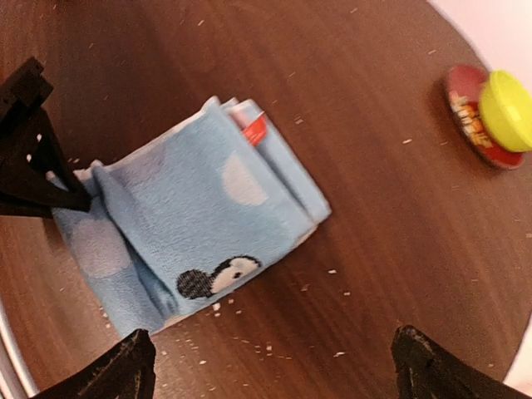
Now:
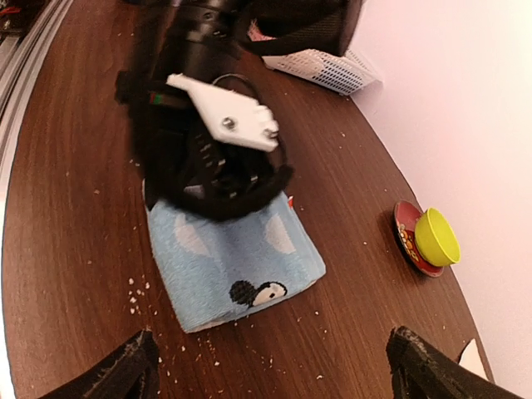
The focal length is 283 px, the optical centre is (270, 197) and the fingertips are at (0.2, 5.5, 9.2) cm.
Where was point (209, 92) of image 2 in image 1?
out of view
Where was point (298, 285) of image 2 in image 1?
[277, 249]
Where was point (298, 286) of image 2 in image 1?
[276, 251]
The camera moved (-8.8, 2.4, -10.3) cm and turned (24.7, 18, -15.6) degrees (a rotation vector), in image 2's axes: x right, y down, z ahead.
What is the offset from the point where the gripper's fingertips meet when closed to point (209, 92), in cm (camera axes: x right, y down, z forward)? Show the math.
Same point in image 1: out of view, so can't triangulate
Estimated depth ≈ 14.1 cm
Right of the camera ≈ -3.2 cm
Down from the camera ≈ -5.6 cm
From the fingertips = (right, down, depth) - fingertips = (-3.2, -5.6, 14.1) - (0.2, 5.5, 9.2) = (-3.4, -11.1, 4.9) cm
Between the fingers? no
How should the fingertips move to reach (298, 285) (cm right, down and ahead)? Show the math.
Same point in image 1: (277, 249)
Lens distortion: small
Without the rotation = (277, 249) rotated by (-24.7, -18, 15.6) degrees = (139, 389)
Disparity in x = 139 - 298 = -159 px
Pixels from centre = 139 - 270 = -131 px
Depth = (focal length · move right - pixels from centre · move ahead) / disparity = (283 · (-8.8) - (-131) · (-10.3)) / (-159) = (-2490.4 - 1349.3) / (-159) = -3839.7 / (-159) = 24.1 cm
Right of the camera ≈ 2.6 cm
Down from the camera ≈ 7.8 cm
From the fingertips = (right, down, depth) - fingertips = (2.6, 7.8, 24.1) - (0.2, 5.5, 9.2) = (2.4, 2.3, 14.9) cm
Between the fingers? no
